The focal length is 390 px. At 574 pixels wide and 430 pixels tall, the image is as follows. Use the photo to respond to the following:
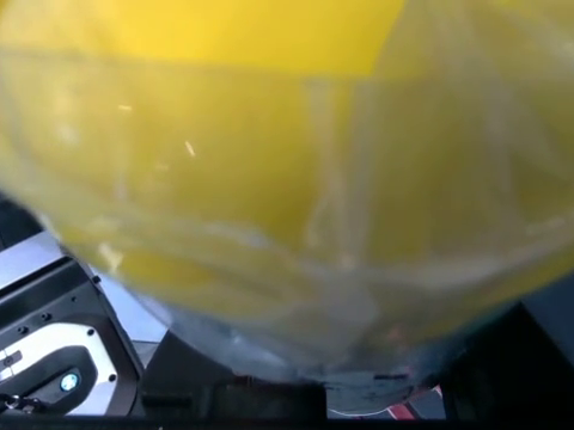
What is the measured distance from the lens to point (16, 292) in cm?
43.9

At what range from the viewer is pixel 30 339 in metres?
0.419

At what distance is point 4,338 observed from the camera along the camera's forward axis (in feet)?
1.389

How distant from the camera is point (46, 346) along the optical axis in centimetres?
41.6

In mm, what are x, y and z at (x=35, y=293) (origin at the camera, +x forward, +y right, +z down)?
(444, -276, 86)

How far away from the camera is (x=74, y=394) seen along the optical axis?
0.395 metres

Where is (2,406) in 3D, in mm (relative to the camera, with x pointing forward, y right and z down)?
(371, -259, 176)

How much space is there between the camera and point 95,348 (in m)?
0.418

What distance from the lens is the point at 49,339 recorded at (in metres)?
0.419

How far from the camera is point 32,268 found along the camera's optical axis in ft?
1.478

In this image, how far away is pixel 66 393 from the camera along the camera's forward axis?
1.299ft

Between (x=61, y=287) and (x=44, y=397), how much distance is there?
11.5 centimetres

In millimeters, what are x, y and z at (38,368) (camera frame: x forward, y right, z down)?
(405, -248, 154)
